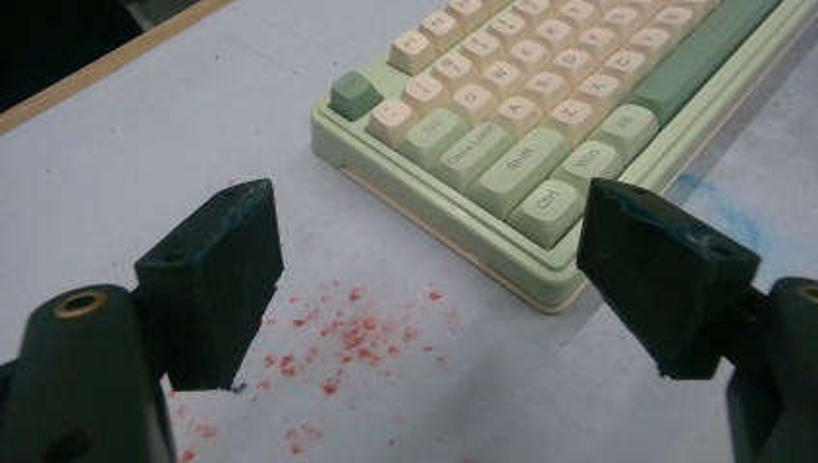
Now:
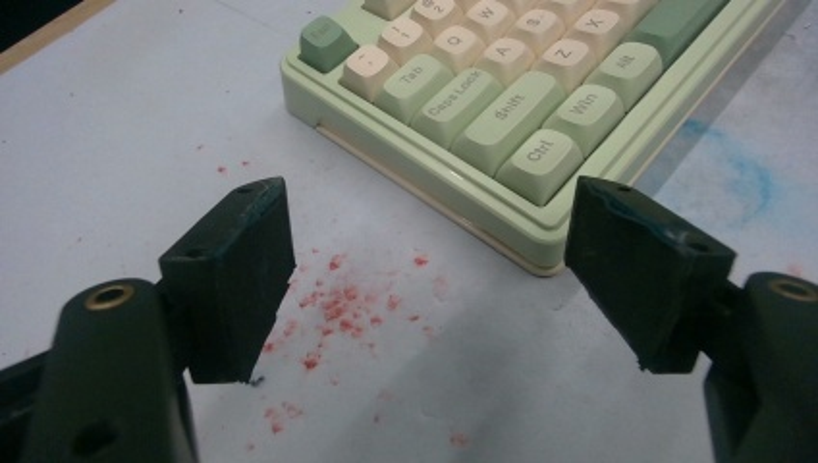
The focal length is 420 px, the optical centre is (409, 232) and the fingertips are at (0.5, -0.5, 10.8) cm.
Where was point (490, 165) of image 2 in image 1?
[502, 210]
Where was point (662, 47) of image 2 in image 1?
[657, 110]
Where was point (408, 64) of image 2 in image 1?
[428, 116]
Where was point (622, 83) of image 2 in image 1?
[621, 141]
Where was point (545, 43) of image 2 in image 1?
[552, 102]
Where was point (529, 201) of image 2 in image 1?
[537, 244]
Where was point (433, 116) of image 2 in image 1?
[450, 164]
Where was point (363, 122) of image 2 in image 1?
[385, 166]
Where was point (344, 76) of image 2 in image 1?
[370, 124]
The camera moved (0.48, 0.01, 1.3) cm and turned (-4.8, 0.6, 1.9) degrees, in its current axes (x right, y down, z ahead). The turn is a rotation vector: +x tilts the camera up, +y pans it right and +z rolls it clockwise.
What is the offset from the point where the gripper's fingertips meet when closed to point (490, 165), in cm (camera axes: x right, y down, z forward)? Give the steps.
In image 1: (502, 210)
Lens distortion: small
With the camera's turn undone = (502, 210) rotated by (4.8, -0.6, -1.9) degrees = (497, 172)
Parallax in x = 497 − 490 = 7 px, too small to triangulate
Estimated depth ≈ 13.3 cm
Right of the camera = (x − centre x) × depth / focal length = (490 − 409) × 13.3 / 420 = 2.6 cm
Down from the camera = (y − centre y) × depth / focal length = (165 − 232) × 13.3 / 420 = -2.1 cm
From the fingertips = (right, down, depth) − fingertips = (2.6, -2.1, 13.3) − (0.5, -0.5, 10.8) = (2.1, -1.6, 2.5) cm
If I closed now, would that point be between the fingertips? no
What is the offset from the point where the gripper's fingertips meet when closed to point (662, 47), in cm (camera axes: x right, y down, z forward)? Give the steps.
In image 1: (657, 110)
Lens distortion: small
With the camera's turn undone = (657, 110) rotated by (4.8, -0.6, -1.9) degrees = (653, 63)
Parallax in y = 63 − 47 = 16 px
Pixels from centre = 63 − 232 = -169 px
Depth = (focal length × move down − pixels from centre × move ahead) / parallax = (420 × 0.01 − (-169) × 1.3) / 16 = (4.2 − (-219.7)) / 16 = 223.9 / 16 = 14.0 cm
Right of the camera = (x − centre x) × depth / focal length = (662 − 409) × 14.0 / 420 = 8.4 cm
Down from the camera = (y − centre y) × depth / focal length = (47 − 232) × 14.0 / 420 = -6.2 cm
From the fingertips = (right, down, depth) − fingertips = (8.4, -6.2, 14.0) − (0.5, -0.5, 10.8) = (7.9, -5.7, 3.2) cm
If I closed now, would that point be between the fingertips? no
